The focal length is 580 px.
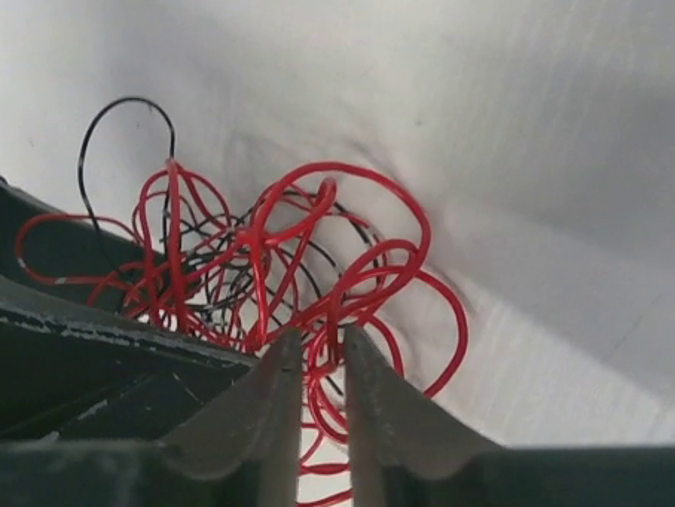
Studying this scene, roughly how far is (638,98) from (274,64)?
0.115m

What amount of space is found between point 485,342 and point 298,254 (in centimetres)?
6.9

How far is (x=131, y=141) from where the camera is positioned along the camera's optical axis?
0.267 meters

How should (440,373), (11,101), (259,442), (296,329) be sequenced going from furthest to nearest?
(11,101) → (440,373) → (296,329) → (259,442)

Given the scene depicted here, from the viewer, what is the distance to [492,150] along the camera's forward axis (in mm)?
154

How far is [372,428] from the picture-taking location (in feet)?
0.285

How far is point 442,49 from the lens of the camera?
6.18 inches

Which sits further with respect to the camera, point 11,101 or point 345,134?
point 11,101

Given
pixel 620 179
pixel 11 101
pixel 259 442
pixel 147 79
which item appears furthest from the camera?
pixel 11 101

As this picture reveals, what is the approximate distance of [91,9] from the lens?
0.858 feet

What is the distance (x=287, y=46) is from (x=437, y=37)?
0.186 feet

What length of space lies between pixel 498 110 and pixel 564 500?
0.133 metres

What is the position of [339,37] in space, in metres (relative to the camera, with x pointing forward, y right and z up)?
(0.177, 0.001, 0.065)

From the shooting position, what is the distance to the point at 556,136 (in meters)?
0.143

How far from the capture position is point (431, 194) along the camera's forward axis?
170mm

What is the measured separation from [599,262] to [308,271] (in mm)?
101

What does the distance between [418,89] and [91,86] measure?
185mm

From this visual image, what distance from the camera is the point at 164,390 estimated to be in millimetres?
149

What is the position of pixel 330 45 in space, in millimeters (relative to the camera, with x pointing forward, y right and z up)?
(180, -2, 64)

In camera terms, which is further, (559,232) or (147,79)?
(147,79)

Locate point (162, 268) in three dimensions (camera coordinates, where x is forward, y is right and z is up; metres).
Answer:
(0.221, -0.067, -0.006)

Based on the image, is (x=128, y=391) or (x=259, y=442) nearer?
(x=259, y=442)

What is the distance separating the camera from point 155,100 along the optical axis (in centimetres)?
24.7
